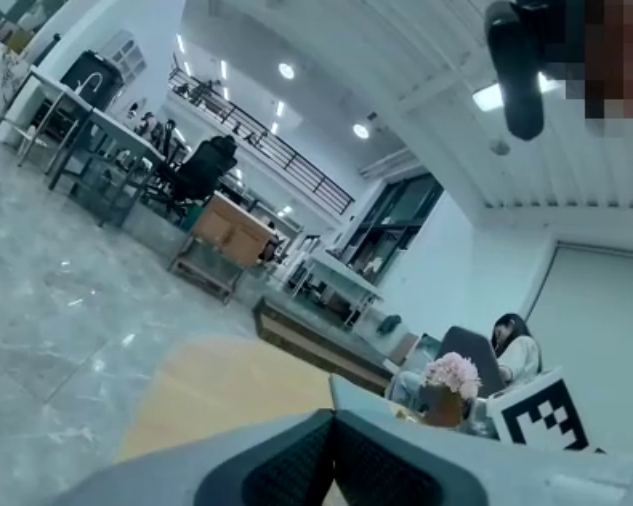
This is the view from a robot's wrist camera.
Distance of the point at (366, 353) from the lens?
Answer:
Approximately 263.8 cm.
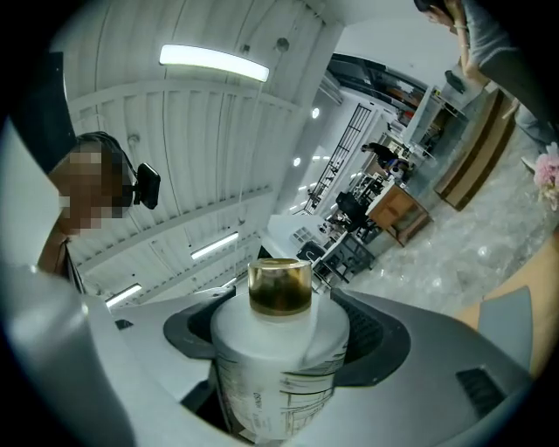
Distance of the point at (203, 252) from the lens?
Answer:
Approximately 254.6 cm.
